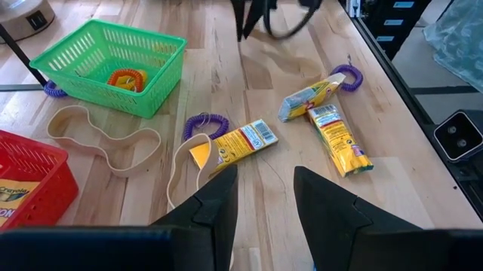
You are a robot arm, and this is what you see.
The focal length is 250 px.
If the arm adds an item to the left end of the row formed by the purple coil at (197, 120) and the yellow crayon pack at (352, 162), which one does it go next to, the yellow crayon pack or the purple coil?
the purple coil
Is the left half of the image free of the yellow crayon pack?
yes
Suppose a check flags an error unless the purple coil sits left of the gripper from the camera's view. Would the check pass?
yes
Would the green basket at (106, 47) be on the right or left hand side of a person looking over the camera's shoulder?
left
